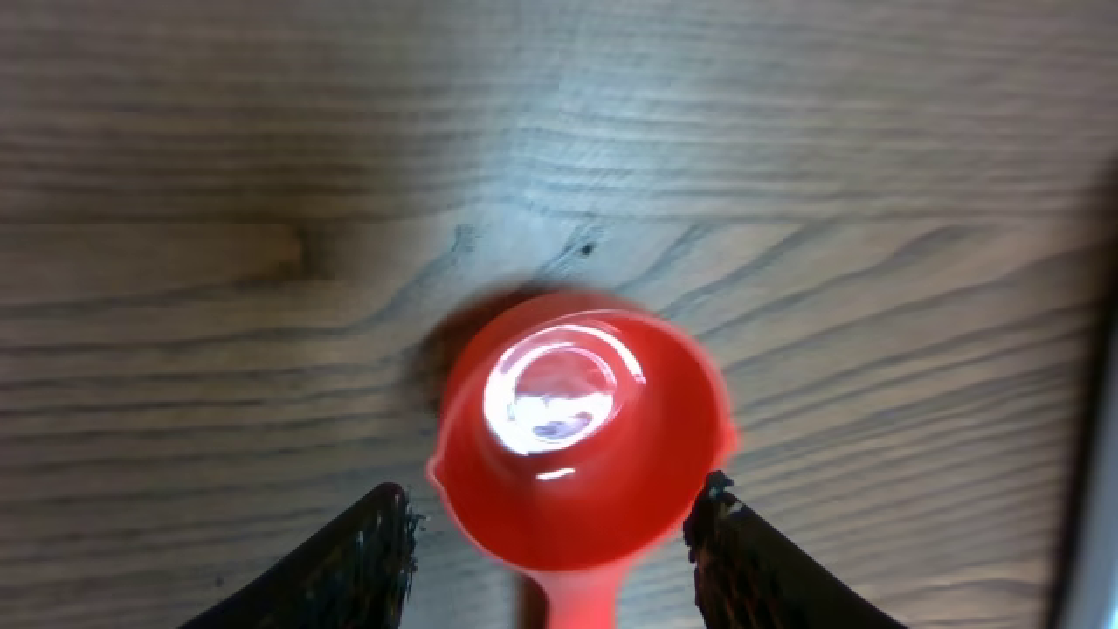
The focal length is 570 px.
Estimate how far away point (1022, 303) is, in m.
0.179
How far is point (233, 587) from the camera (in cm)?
14.2
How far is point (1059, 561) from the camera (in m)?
0.206
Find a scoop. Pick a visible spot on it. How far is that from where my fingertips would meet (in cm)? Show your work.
Where the fingertips would meet: at (555, 516), depth ~ 9.5 cm
Scoop: at (587, 434), depth ~ 14.7 cm
Forward = object depth - fingertip depth = 14.7 - 9.5 = 5.2 cm
Right of the fingertips ~ 0.8 cm
Down from the fingertips ~ -0.3 cm
Straight-line distance = sqrt(forward**2 + right**2 + down**2) = sqrt(5.2**2 + 0.8**2 + (-0.3)**2) = 5.3 cm
